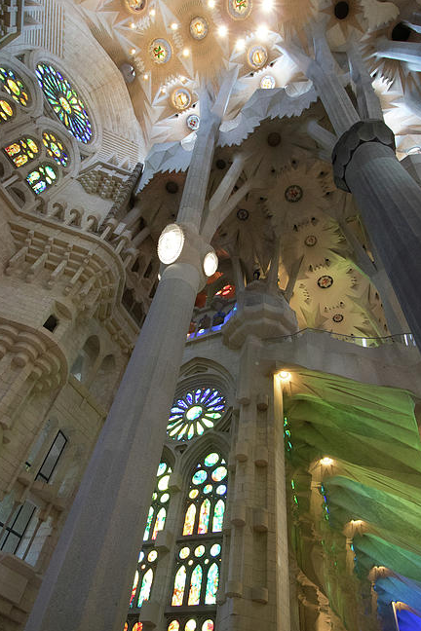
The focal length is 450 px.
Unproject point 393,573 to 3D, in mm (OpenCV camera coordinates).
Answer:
(7642, 10782, 18006)

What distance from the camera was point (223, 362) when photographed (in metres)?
13.6

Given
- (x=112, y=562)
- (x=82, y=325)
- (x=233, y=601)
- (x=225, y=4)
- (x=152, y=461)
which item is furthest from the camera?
(x=225, y=4)

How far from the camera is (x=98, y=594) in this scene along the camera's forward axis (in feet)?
12.7

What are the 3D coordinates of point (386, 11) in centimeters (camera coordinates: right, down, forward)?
(424, -730, 1124)

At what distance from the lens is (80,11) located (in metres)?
14.7

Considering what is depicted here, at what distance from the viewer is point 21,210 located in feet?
35.0

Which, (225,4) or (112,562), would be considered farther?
(225,4)

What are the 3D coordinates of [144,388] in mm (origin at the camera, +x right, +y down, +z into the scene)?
(-827, 924, 5630)

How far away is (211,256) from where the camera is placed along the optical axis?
8.16 meters

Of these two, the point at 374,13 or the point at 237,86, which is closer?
the point at 374,13

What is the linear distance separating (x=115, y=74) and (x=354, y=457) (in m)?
14.3

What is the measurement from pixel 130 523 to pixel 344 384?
282 inches

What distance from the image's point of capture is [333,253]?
15.8 meters

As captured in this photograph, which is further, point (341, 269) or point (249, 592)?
point (341, 269)

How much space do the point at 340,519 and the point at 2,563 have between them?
12000mm

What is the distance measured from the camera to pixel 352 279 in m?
16.3

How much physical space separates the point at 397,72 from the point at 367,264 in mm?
5332

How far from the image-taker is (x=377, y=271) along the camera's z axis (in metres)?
12.3

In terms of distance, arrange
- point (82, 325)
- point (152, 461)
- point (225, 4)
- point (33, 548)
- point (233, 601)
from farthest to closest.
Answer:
point (225, 4) → point (82, 325) → point (33, 548) → point (233, 601) → point (152, 461)

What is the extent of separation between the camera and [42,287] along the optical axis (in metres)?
10.1

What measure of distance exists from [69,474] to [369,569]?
14.5 meters

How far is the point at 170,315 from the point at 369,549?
15.5m
